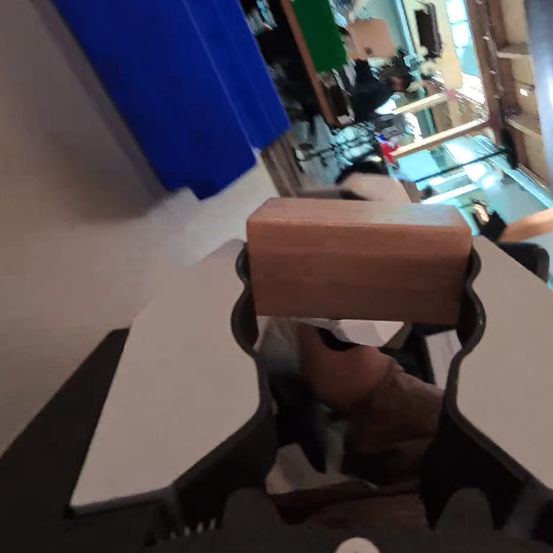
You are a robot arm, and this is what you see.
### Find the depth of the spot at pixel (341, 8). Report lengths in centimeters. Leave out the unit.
328

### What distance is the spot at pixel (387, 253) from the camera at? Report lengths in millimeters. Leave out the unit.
111

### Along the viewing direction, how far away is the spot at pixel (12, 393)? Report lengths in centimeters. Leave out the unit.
25

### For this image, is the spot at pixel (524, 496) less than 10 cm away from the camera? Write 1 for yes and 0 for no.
1

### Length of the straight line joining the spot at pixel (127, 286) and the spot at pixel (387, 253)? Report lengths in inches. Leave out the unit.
11

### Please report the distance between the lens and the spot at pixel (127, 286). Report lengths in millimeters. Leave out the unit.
357

